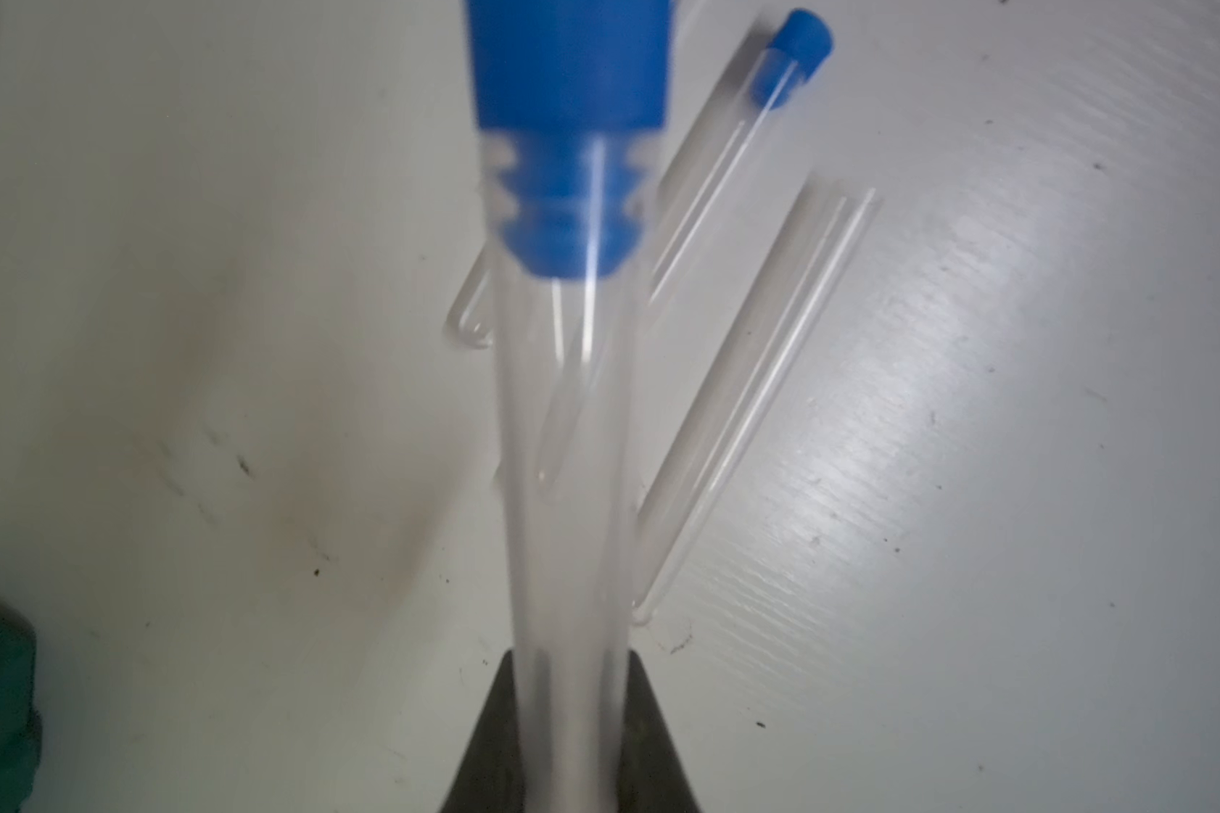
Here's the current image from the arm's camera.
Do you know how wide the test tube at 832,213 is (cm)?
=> 2.2 cm.
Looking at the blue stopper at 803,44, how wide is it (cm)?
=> 1.5 cm.
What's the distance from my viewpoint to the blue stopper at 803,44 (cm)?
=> 13.7 cm.
